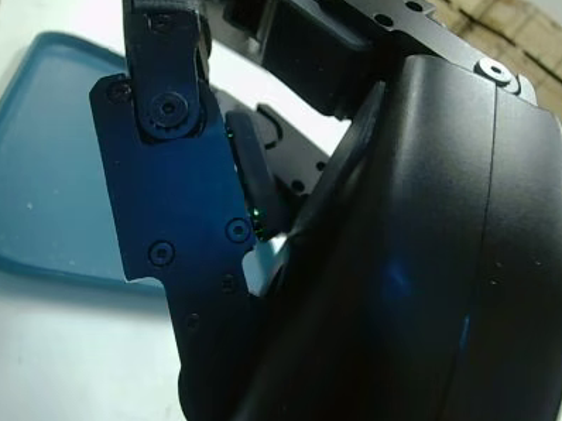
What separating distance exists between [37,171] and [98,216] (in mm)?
40

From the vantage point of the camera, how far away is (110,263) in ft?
0.675

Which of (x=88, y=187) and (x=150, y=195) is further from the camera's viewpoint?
(x=88, y=187)

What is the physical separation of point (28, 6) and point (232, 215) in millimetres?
376

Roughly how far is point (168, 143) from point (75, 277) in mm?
135

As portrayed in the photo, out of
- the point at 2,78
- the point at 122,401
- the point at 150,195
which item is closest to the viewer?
the point at 150,195

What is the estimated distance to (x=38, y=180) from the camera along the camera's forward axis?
0.215 m

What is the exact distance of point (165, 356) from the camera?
0.193 meters

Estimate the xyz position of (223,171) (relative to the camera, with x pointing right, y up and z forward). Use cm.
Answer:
(-1.1, 0.7, 7.9)

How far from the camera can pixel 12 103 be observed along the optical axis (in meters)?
0.240

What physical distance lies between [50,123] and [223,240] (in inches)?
8.57

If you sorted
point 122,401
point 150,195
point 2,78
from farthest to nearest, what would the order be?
1. point 2,78
2. point 122,401
3. point 150,195

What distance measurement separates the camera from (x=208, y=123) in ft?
0.258

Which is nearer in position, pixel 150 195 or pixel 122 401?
pixel 150 195

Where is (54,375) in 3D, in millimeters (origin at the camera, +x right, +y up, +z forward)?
(-84, -60, 164)

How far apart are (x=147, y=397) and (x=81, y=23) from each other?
34.0 centimetres

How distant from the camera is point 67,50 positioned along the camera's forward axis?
12.32 inches

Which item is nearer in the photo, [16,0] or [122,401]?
[122,401]

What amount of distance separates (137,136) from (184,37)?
2.0 centimetres

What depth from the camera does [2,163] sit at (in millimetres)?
210

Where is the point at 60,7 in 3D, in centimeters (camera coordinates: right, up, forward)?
(-20.6, 18.8, 37.0)

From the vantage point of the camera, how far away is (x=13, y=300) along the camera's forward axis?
0.563 feet

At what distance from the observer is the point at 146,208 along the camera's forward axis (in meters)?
0.079
